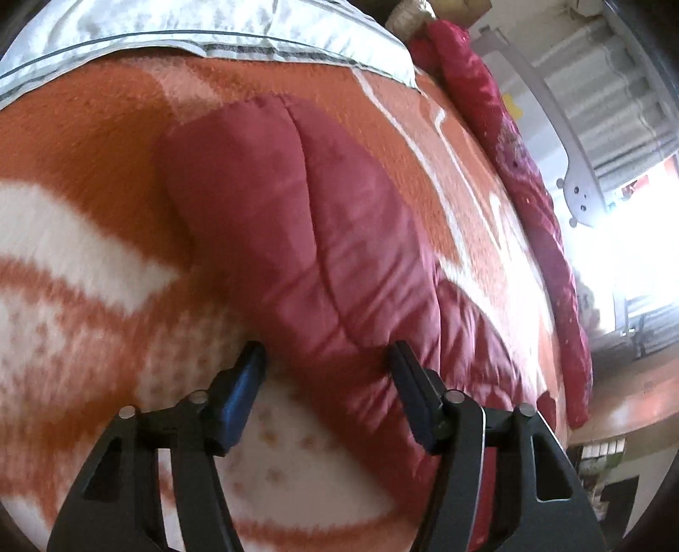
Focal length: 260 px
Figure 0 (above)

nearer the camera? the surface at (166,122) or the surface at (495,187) surface at (166,122)
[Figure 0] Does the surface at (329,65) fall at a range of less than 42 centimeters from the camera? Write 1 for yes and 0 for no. 1
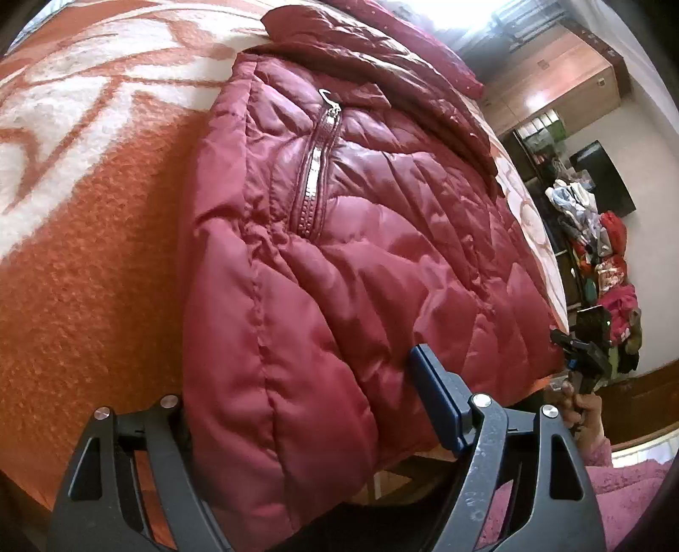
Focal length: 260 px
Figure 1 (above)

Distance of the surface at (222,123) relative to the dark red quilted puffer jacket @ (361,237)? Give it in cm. 9.2
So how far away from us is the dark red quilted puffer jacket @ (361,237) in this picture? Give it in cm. 12.7
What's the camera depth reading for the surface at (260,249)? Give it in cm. 9.2
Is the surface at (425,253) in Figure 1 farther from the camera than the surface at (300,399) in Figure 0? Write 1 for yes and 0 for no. 1
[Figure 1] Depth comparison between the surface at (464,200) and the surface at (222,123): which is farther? surface at (464,200)
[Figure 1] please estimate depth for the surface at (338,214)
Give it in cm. 12.7
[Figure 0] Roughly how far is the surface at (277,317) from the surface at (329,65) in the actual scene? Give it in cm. 28.4
